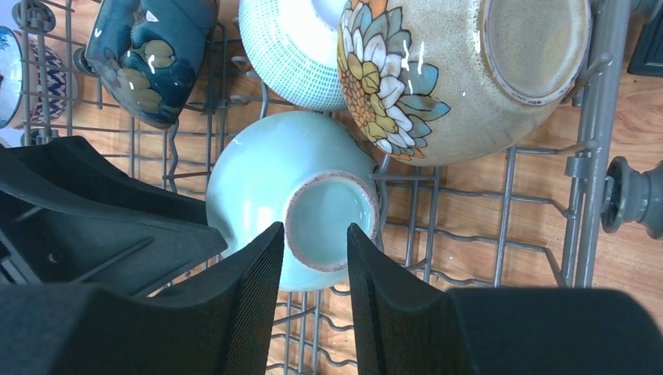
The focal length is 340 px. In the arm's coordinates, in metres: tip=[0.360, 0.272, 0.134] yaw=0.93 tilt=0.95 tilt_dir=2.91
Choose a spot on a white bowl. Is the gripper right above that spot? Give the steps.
White bowl: pixel (288, 27)
Spot straight below the gripper: (395, 209)
Gap right in the picture ≈ -0.029 m
Gap up in the picture ≈ 0.102 m
Picture right, in the arm's axes = (cos(yaw), sin(yaw)) = (cos(0.93), sin(0.93)) = (0.598, 0.802)
Picture up, in the arm's axes = (-sin(yaw), cos(yaw)) = (-0.802, 0.598)
Move = gap right · picture right + gap up · picture up = -0.029 · (0.598, 0.802) + 0.102 · (-0.802, 0.598) = (-0.099, 0.038) m
New position = tip + move = (0.360, 0.272) + (-0.099, 0.038) = (0.261, 0.310) m
Length of the move = √((-0.099)² + 0.038²) = 0.106 m
Lined up (within 0.02 m)? 0.106 ≥ 0.02, so no
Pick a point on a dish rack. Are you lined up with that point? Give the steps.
Dish rack: pixel (593, 97)
Spot straight below the gripper: (395, 209)
Gap right in the picture ≈ 0.102 m
Gap up in the picture ≈ 0.051 m
Picture right, in the arm's axes = (cos(yaw), sin(yaw)) = (cos(0.93), sin(0.93)) = (0.598, 0.802)
Picture up, in the arm's axes = (-sin(yaw), cos(yaw)) = (-0.802, 0.598)
Move = gap right · picture right + gap up · picture up = 0.102 · (0.598, 0.802) + 0.051 · (-0.802, 0.598) = (0.020, 0.112) m
New position = tip + move = (0.360, 0.272) + (0.020, 0.112) = (0.380, 0.384) m
Length of the move = √(0.020² + 0.112²) = 0.114 m
Lined up (within 0.02 m)? 0.114 ≥ 0.02, so no
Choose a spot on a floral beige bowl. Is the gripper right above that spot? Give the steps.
Floral beige bowl: pixel (459, 68)
Spot straight below the gripper: (395, 209)
Gap right in the picture ≈ 0.059 m
Gap up in the picture ≈ 0.063 m
Picture right, in the arm's axes = (cos(yaw), sin(yaw)) = (cos(0.93), sin(0.93)) = (0.598, 0.802)
Picture up, in the arm's axes = (-sin(yaw), cos(yaw)) = (-0.802, 0.598)
Move = gap right · picture right + gap up · picture up = 0.059 · (0.598, 0.802) + 0.063 · (-0.802, 0.598) = (-0.015, 0.085) m
New position = tip + move = (0.360, 0.272) + (-0.015, 0.085) = (0.345, 0.357) m
Length of the move = √((-0.015)² + 0.085²) = 0.086 m
Lined up (within 0.02 m)? 0.086 ≥ 0.02, so no
